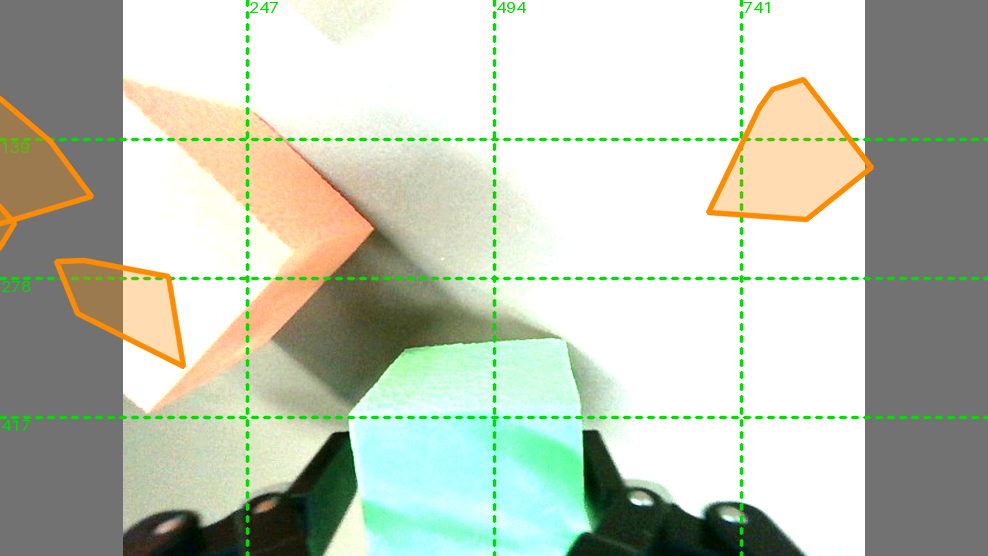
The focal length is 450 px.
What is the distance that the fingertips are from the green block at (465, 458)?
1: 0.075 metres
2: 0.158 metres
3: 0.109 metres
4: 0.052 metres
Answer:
4
